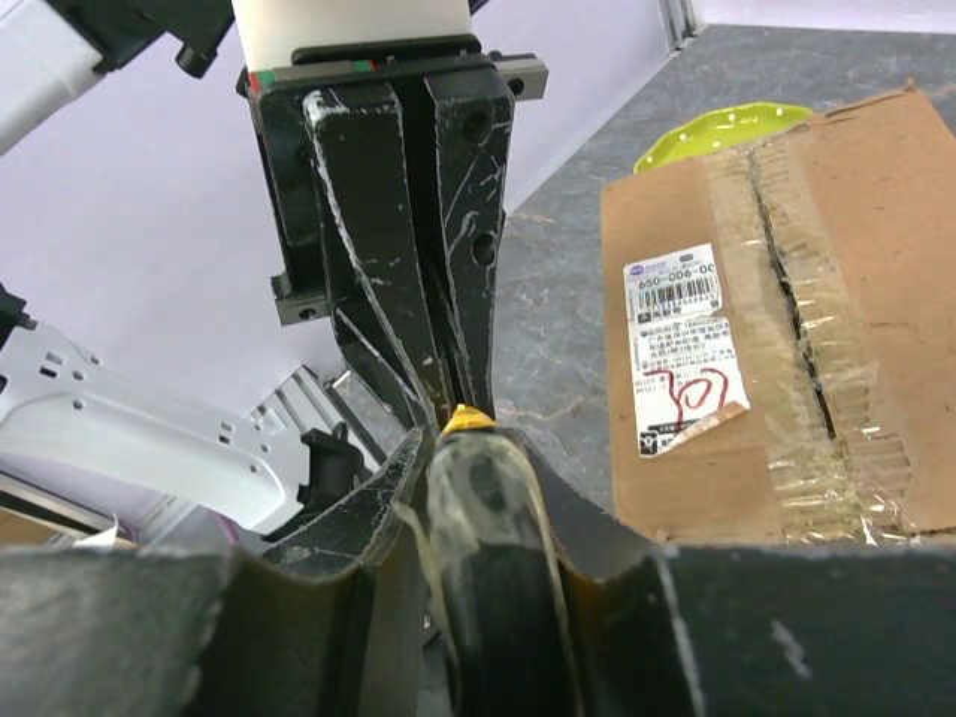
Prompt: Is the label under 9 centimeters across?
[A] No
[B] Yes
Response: [B] Yes

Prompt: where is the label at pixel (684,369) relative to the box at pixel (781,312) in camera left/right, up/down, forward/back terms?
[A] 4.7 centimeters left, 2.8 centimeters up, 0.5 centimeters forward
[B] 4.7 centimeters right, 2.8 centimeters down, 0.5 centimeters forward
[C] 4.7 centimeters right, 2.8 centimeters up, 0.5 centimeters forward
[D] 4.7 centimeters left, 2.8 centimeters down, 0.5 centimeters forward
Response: [D] 4.7 centimeters left, 2.8 centimeters down, 0.5 centimeters forward

